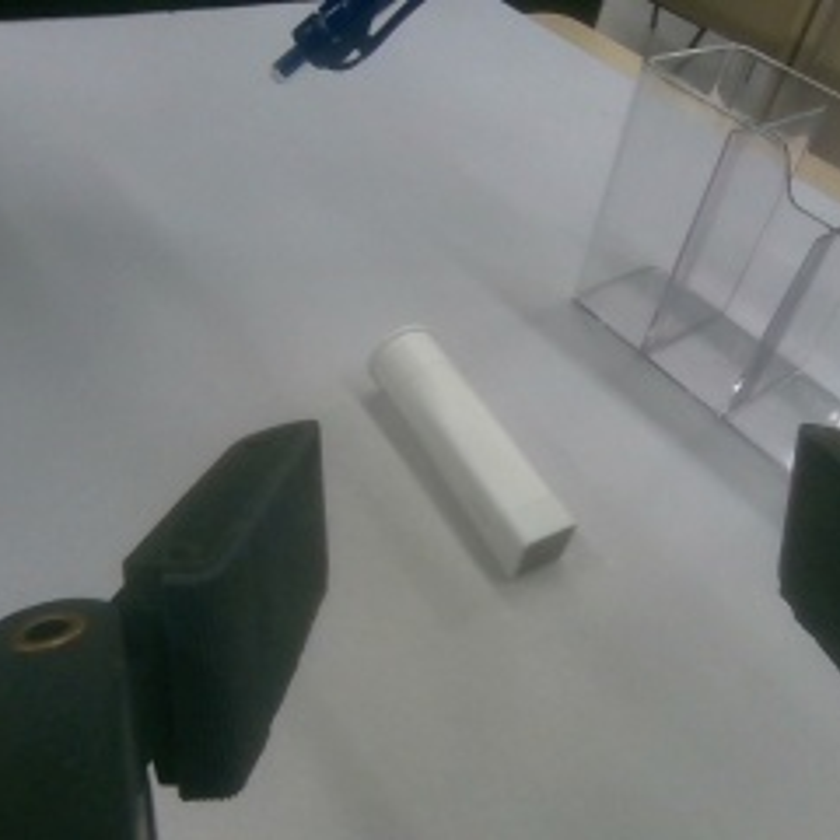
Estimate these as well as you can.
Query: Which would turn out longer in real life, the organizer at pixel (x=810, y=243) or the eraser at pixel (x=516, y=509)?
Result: The organizer
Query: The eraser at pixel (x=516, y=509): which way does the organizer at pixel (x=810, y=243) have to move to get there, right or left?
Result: Left
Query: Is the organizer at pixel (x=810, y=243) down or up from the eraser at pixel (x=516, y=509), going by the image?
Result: Up
